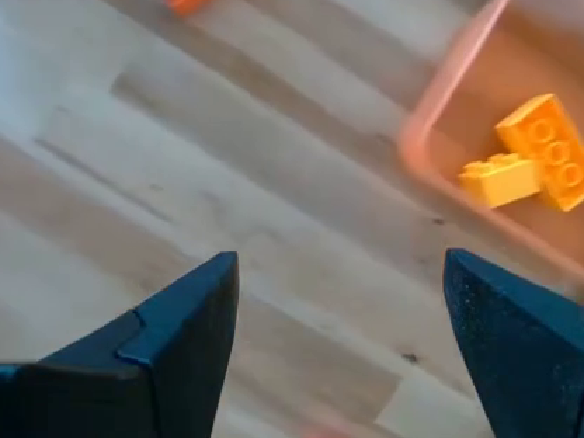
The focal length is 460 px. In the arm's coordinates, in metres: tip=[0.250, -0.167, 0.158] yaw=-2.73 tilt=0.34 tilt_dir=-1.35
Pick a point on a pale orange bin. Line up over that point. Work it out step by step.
Pale orange bin: pixel (576, 77)
Where the gripper would land: (302, 214)
Offset right in the picture ~ 0.179 m
Offset up in the picture ~ 0.090 m
Picture right, in the arm's axes = (cos(yaw), sin(yaw)) = (cos(-2.73), sin(-2.73)) = (-0.916, -0.400)
Picture up, in the arm's axes = (-sin(yaw), cos(yaw)) = (0.400, -0.916)
Move = offset right * picture right + offset up * picture up = 0.179 * (-0.916, -0.400) + 0.090 * (0.400, -0.916) = (-0.128, -0.154) m
Goal = tip + move = (0.250, -0.167) + (-0.128, -0.154) = (0.122, -0.321) m
Length of the move = sqrt((-0.128)**2 + (-0.154)**2) = 0.200 m
Lined up already (within 0.02 m)? 0.200 >= 0.02, so no
